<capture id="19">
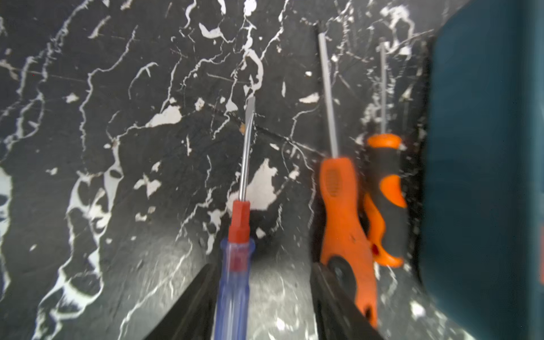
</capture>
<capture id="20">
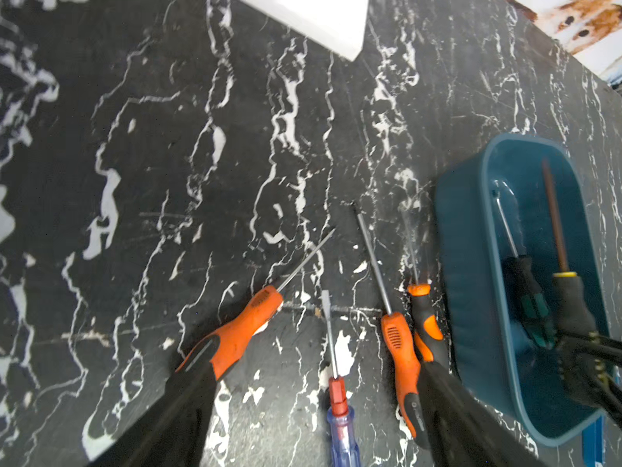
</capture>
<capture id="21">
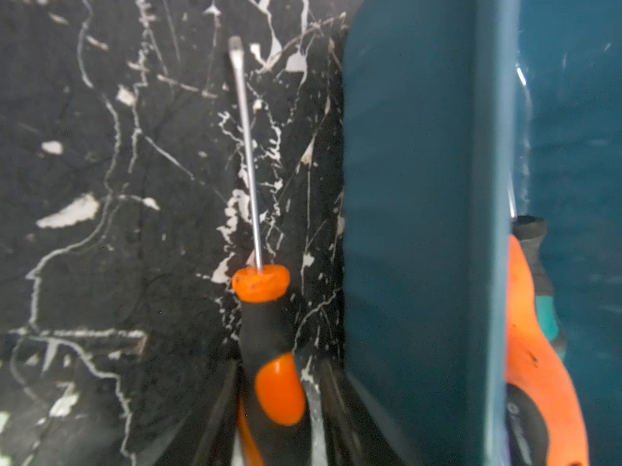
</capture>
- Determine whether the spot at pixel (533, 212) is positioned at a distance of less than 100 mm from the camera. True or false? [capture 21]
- False.
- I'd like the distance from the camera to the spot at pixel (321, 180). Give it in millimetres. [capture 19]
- Approx. 126 mm.
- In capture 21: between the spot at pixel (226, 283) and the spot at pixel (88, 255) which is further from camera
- The spot at pixel (226, 283).
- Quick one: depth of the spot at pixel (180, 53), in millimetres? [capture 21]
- Approx. 81 mm.
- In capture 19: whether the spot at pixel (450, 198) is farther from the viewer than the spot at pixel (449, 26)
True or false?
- False.
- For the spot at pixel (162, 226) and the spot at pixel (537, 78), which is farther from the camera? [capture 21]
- The spot at pixel (537, 78).
